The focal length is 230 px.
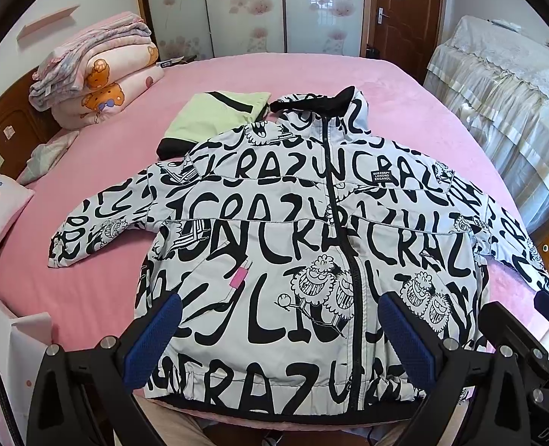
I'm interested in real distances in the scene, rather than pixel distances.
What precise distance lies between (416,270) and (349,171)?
0.251 m

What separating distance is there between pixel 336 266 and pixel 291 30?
84.67 inches

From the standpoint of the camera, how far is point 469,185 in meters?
0.408

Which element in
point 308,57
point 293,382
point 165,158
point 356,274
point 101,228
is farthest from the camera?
point 308,57

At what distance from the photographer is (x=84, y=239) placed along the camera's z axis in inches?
14.03

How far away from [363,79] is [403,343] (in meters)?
1.112

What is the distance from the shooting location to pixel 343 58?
3.666 feet

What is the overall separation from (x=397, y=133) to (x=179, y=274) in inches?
24.63

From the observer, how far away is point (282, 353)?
0.241 metres

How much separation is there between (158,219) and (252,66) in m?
1.058

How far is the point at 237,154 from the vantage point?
0.471m

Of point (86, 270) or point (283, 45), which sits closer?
point (86, 270)

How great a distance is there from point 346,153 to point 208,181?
305mm

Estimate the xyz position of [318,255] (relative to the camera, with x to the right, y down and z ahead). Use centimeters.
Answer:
(6.1, 4.5, 31.8)

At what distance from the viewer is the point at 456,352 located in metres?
0.051

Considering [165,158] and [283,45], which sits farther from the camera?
[283,45]

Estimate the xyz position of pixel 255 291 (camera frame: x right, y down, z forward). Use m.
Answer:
(-0.026, 0.090, 0.296)

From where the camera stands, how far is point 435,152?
19.48 inches

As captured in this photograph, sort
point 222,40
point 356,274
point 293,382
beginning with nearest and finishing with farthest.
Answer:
point 293,382 < point 356,274 < point 222,40

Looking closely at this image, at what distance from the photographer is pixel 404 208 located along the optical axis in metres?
0.389

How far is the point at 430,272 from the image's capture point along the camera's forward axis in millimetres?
297

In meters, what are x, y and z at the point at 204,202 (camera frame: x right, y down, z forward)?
(-0.128, -0.037, 0.410)
